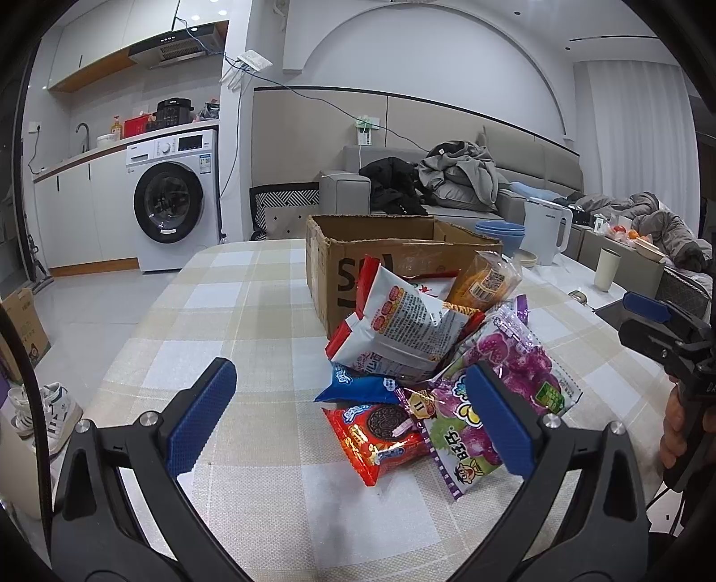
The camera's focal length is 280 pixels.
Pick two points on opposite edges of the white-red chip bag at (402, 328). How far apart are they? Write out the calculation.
Physical size ≈ 7.1 cm
Opposite edges: (378, 374), (421, 292)
Apparent size = √((421 − 378)² + (374 − 292)²) = 93 px
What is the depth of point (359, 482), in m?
0.144
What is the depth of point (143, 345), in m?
0.239
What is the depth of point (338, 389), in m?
0.198
